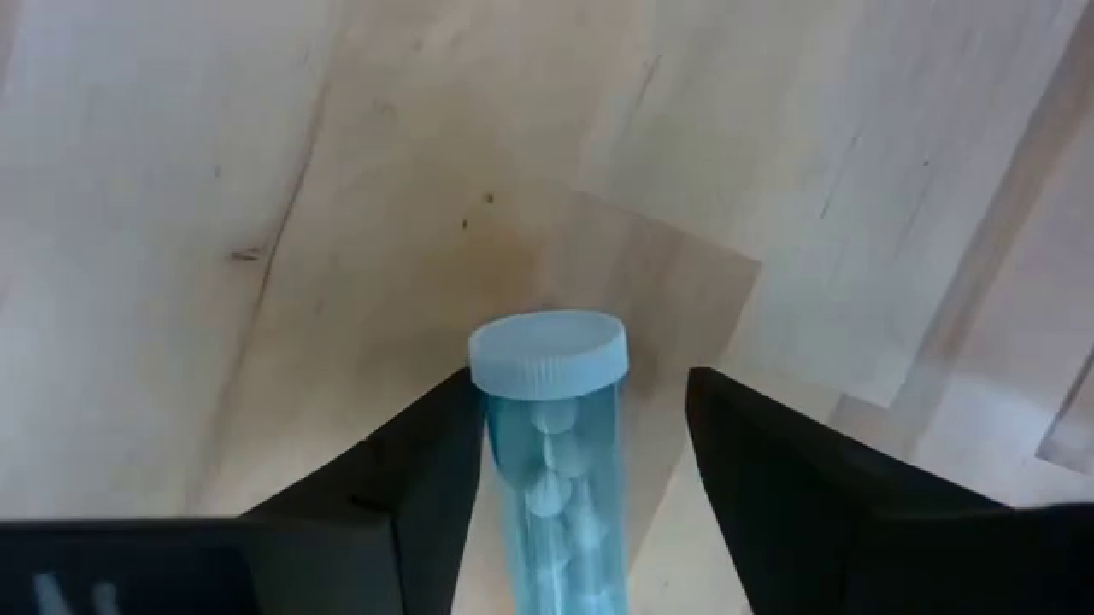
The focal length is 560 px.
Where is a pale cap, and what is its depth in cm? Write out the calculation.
Location: (547, 356)
Endpoints: (471, 363), (625, 348)
Apparent size = sqrt((625 - 471)**2 + (363 - 348)**2) = 155 px
True size ~ 2.5 cm
Depth = focal length * true size / apparent size = 560 * 2.5 / 155 = 9.0 cm
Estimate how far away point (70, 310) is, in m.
0.084
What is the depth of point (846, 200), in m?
0.102
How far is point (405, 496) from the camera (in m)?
0.062
